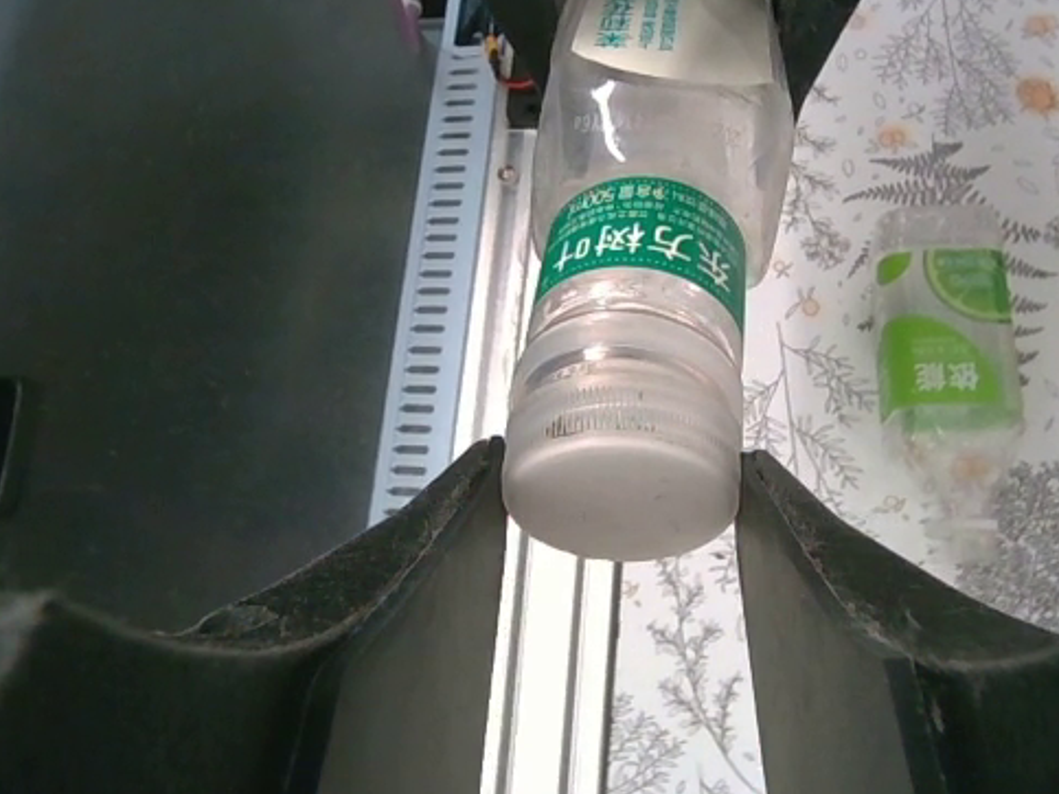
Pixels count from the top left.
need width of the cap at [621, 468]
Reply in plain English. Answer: Close to 38 mm.
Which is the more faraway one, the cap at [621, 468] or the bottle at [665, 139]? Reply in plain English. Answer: The bottle.
